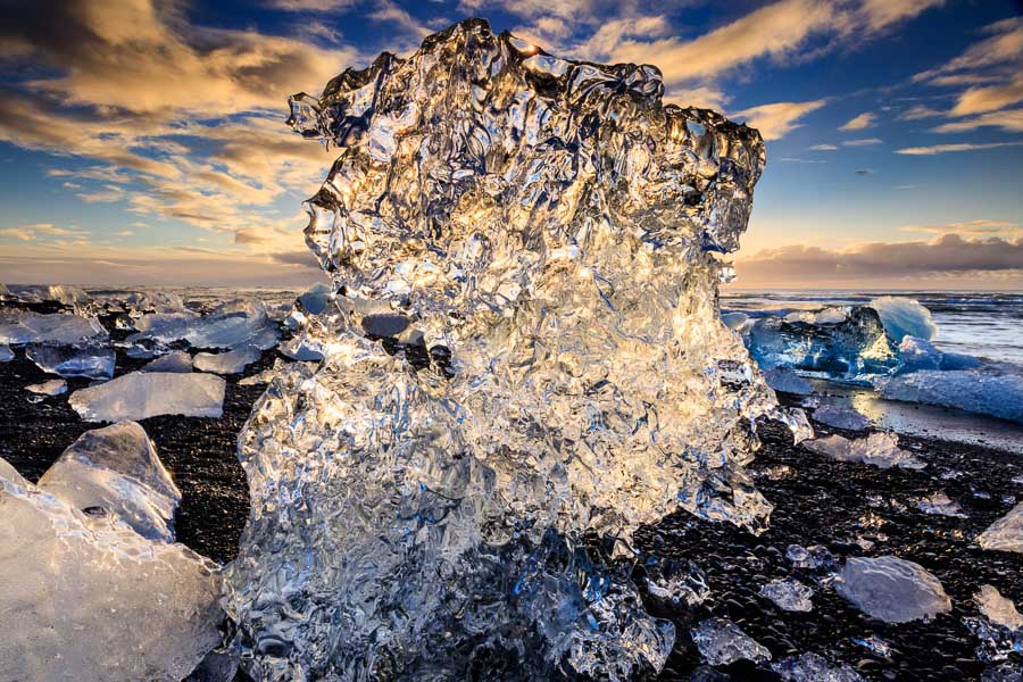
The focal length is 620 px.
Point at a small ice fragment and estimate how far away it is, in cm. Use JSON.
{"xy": [150, 397], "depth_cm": 218.9}
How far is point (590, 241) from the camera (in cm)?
134.6
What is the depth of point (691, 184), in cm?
136.7
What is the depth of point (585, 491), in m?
1.38
